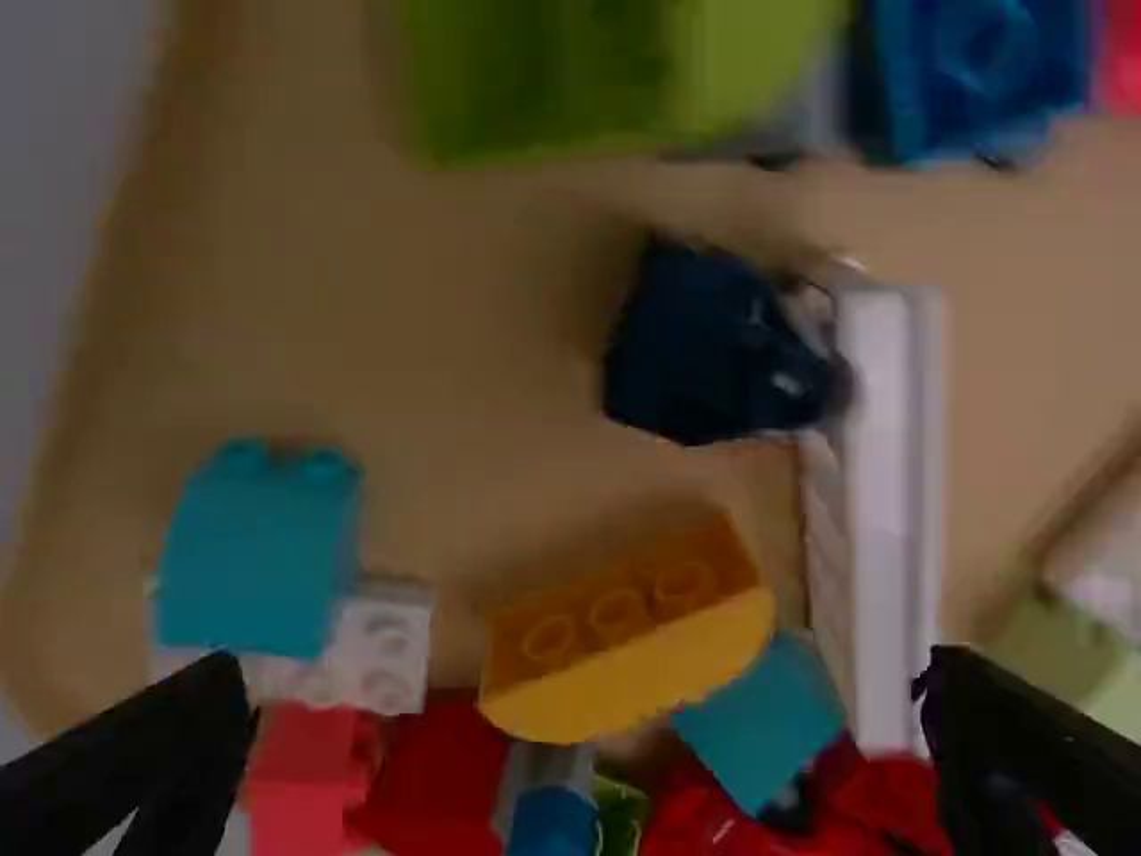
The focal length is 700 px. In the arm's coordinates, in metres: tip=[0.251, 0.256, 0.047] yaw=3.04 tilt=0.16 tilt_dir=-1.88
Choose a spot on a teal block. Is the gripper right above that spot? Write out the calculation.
Teal block: at (259, 557)
Going straight down, the gripper lands at: (578, 494)
Offset right in the picture: about -0.064 m
Offset up in the picture: about -0.002 m
Picture right, in the arm's axes = (cos(yaw), sin(yaw)) = (cos(3.04), sin(3.04)) = (-0.995, 0.101)
Picture up, in the arm's axes = (-sin(yaw), cos(yaw)) = (-0.101, -0.995)
Move = offset right * picture right + offset up * picture up = -0.064 * (-0.995, 0.101) + (-0.002) * (-0.101, -0.995) = (0.064, -0.004) m
Goal = tip + move = (0.251, 0.256) + (0.064, -0.004) = (0.315, 0.252) m
Distance to move = sqrt(0.064^2 + (-0.004)^2) = 0.064 m
Lined up (within 0.02 m)? 0.064 >= 0.02, so no
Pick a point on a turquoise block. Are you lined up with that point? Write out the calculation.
Turquoise block: at (758, 730)
Going straight down, the gripper lands at: (578, 494)
Offset right in the picture: about 0.040 m
Offset up in the picture: about -0.052 m
Picture right, in the arm's axes = (cos(yaw), sin(yaw)) = (cos(3.04), sin(3.04)) = (-0.995, 0.101)
Picture up, in the arm's axes = (-sin(yaw), cos(yaw)) = (-0.101, -0.995)
Move = offset right * picture right + offset up * picture up = 0.040 * (-0.995, 0.101) + (-0.052) * (-0.101, -0.995) = (-0.035, 0.056) m
Goal = tip + move = (0.251, 0.256) + (-0.035, 0.056) = (0.216, 0.312) m
Distance to move = sqrt((-0.035)^2 + 0.056^2) = 0.066 m
Lined up (within 0.02 m)? 0.066 >= 0.02, so no
